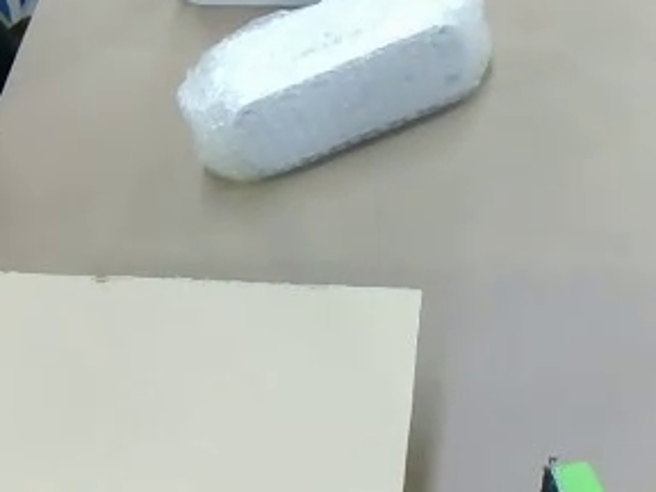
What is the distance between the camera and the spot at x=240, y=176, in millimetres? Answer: Approximately 473 mm
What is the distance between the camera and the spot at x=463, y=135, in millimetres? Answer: Approximately 472 mm
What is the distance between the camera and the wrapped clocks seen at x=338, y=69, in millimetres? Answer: Approximately 421 mm
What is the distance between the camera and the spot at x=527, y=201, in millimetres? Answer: Approximately 447 mm
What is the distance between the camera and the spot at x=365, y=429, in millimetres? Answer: Approximately 298 mm
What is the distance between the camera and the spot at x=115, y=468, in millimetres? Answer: Approximately 313 mm
